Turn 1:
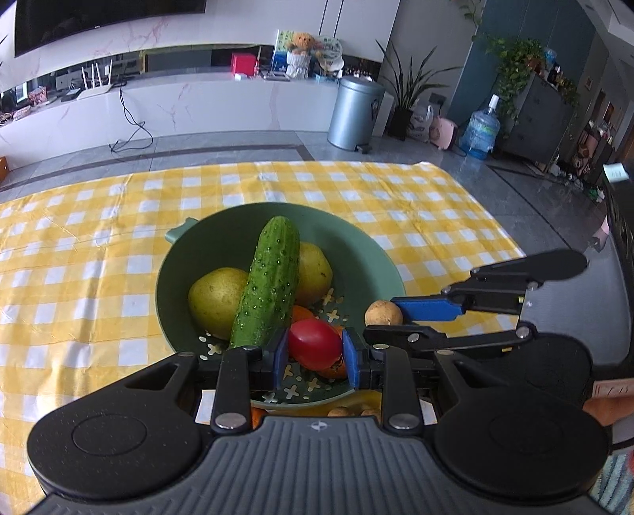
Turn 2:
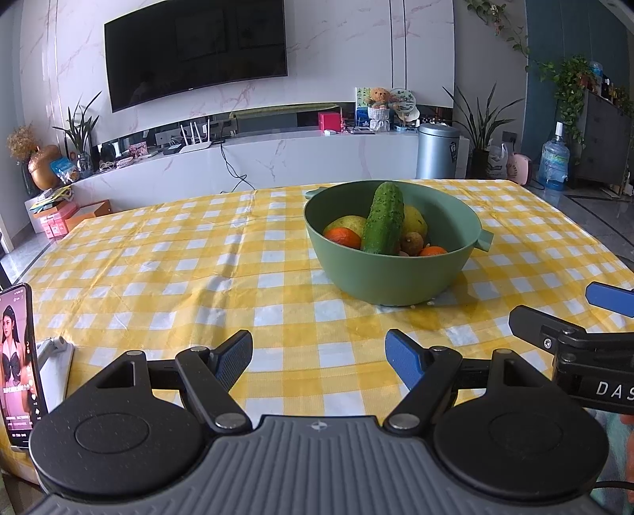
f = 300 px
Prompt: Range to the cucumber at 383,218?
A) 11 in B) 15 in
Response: A)

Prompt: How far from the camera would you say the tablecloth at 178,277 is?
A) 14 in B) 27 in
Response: A)

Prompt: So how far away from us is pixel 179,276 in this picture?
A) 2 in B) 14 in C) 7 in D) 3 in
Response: B)

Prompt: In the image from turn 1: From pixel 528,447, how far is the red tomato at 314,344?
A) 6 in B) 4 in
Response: B)

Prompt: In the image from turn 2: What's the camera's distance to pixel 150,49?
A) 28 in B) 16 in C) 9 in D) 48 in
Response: D)

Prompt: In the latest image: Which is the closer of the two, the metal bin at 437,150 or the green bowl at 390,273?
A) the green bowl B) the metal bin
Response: A)

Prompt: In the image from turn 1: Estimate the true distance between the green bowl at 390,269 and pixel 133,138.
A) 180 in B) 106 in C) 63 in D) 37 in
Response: C)

